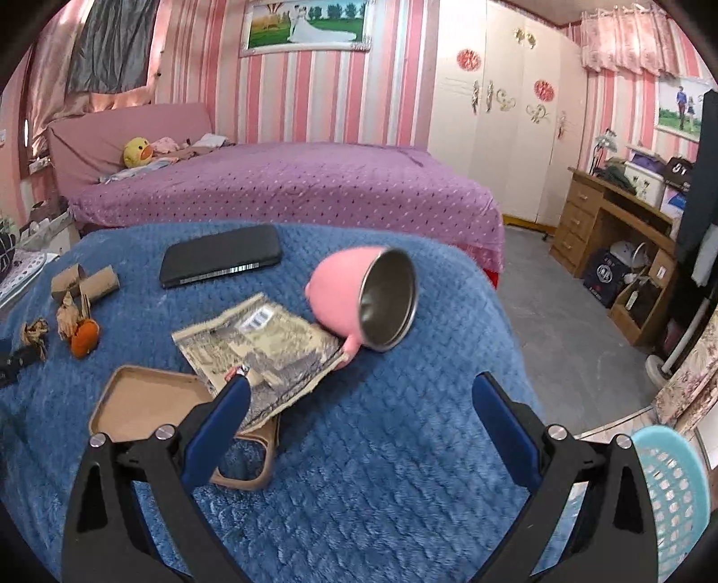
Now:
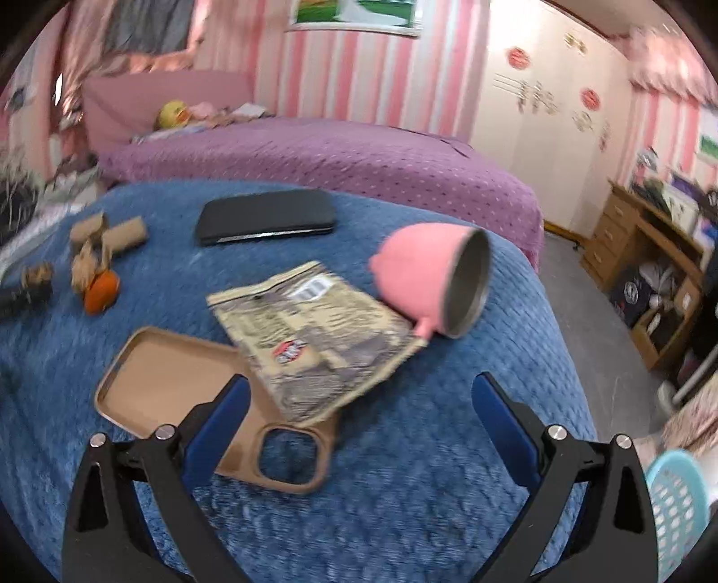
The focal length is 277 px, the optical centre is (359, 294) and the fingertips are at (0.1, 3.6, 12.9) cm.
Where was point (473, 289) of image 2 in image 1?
[406, 302]
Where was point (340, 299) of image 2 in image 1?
[280, 326]
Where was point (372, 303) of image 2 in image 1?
[307, 326]
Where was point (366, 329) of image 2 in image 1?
[300, 350]
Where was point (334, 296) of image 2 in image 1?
[275, 323]
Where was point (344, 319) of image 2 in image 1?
[283, 343]
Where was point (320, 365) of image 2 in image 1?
[260, 384]
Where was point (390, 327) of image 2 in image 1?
[321, 346]
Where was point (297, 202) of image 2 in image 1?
[246, 239]
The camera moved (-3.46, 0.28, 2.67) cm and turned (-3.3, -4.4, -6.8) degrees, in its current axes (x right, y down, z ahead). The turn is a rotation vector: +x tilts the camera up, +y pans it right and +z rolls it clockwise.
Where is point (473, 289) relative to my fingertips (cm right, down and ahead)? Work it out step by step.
Match in image 1: (406, 302)
Lens distortion: too large to triangulate
Depth ≈ 20.8 cm
Right of the camera ≈ 9.0 cm
Down from the camera ≈ -0.4 cm
From the fingertips = (right, down, depth) - fingertips = (9.0, -0.4, 20.8) - (0.1, 3.6, 12.9) = (8.9, -4.0, 7.9) cm
Between the fingers? no
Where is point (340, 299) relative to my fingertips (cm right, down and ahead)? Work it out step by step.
Match in image 1: (280, 326)
Lens distortion: too large to triangulate
Depth ≈ 18.9 cm
Right of the camera = (x - centre x) * depth / focal length = (340 - 359) * 18.9 / 277 = -1.3 cm
Down from the camera = (y - centre y) * depth / focal length = (299 - 294) * 18.9 / 277 = 0.3 cm
From the fingertips = (right, down, depth) - fingertips = (-1.3, 0.3, 18.9) - (0.1, 3.6, 12.9) = (-1.4, -3.3, 6.0) cm
Between the fingers? no
